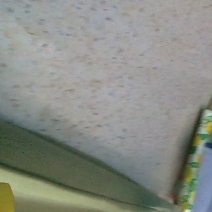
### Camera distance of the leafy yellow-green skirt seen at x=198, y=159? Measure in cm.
34.7

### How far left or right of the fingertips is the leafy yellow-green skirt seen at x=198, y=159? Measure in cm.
right 11.3

